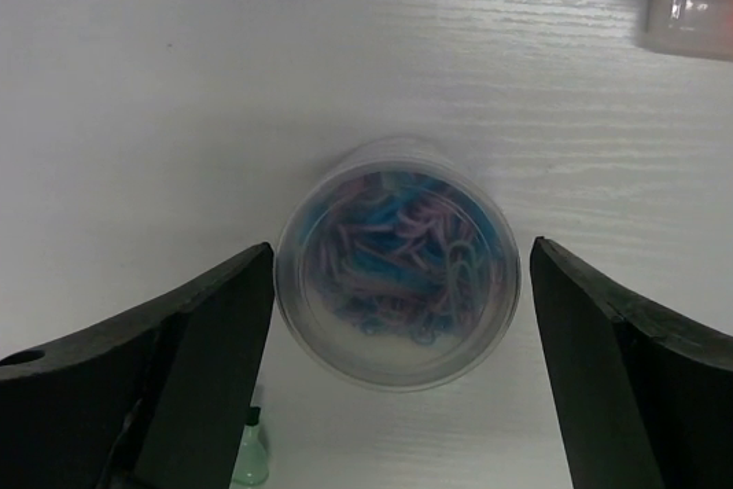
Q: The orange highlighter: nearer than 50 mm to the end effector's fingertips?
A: No
